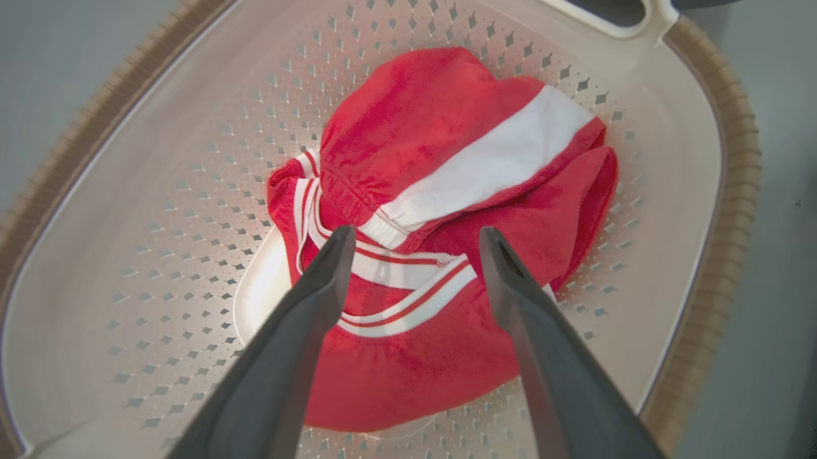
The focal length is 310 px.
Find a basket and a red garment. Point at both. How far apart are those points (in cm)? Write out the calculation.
Basket: at (143, 263), depth ≈ 14.9 cm
Red garment: at (461, 152), depth ≈ 17.9 cm
Gap across the image ≈ 17.0 cm
Depth gap = 17.9 - 14.9 = 3.0 cm
Total distance = √(gap across the image² + depth gap²) = √(17.0² + 3.0²) = 17.3 cm
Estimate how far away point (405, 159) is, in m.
0.180
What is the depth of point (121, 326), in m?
0.141
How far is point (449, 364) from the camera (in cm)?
17.9
